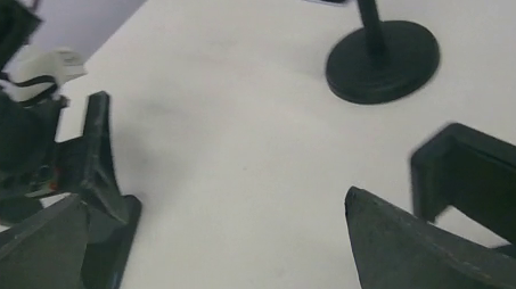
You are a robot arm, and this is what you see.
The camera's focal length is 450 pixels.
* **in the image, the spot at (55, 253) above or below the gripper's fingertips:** Below.
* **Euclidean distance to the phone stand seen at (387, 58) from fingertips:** 13.8 inches.
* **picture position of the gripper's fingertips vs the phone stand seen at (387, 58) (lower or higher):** Lower.
